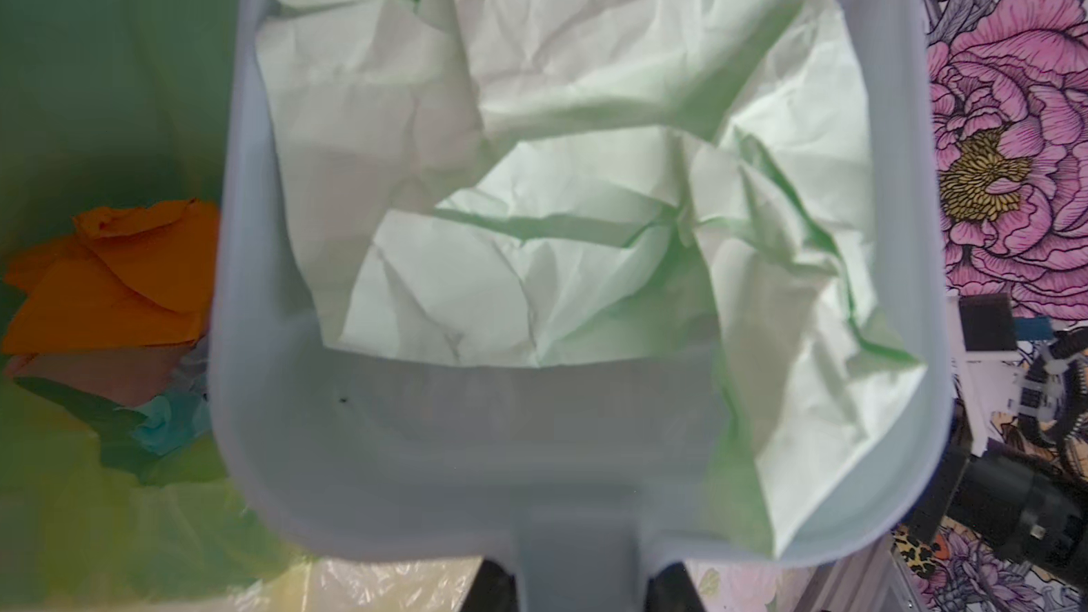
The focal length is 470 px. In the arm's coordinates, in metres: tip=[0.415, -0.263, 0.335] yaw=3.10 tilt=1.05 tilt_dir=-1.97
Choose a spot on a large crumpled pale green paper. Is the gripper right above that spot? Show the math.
Large crumpled pale green paper: pixel (581, 153)
Spot straight below the gripper: (578, 534)
Offset right in the image ≈ -0.026 m
Offset up in the image ≈ 0.051 m
Image right, in the arm's axes = (cos(yaw), sin(yaw)) = (cos(3.10), sin(3.10)) = (-0.999, 0.042)
Image up, in the arm's axes = (-sin(yaw), cos(yaw)) = (-0.042, -0.999)
Move = offset right * image right + offset up * image up = -0.026 * (-0.999, 0.042) + 0.051 * (-0.042, -0.999) = (0.024, -0.052) m
New position = tip + move = (0.415, -0.263) + (0.024, -0.052) = (0.439, -0.315) m
Distance to move = sqrt(0.024^2 + (-0.052)^2) = 0.057 m
Lined up (within 0.02 m)? 0.057 >= 0.02, so no
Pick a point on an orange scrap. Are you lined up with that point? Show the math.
Orange scrap: pixel (116, 275)
Spot straight below the gripper: (578, 534)
Offset right in the image ≈ -0.150 m
Offset up in the image ≈ 0.118 m
Image right, in the arm's axes = (cos(yaw), sin(yaw)) = (cos(3.10), sin(3.10)) = (-0.999, 0.042)
Image up, in the arm's axes = (-sin(yaw), cos(yaw)) = (-0.042, -0.999)
Move = offset right * image right + offset up * image up = -0.150 * (-0.999, 0.042) + 0.118 * (-0.042, -0.999) = (0.145, -0.124) m
New position = tip + move = (0.415, -0.263) + (0.145, -0.124) = (0.560, -0.387) m
Distance to move = sqrt(0.145^2 + (-0.124)^2) = 0.191 m
Lined up (within 0.02 m)? 0.191 >= 0.02, so no
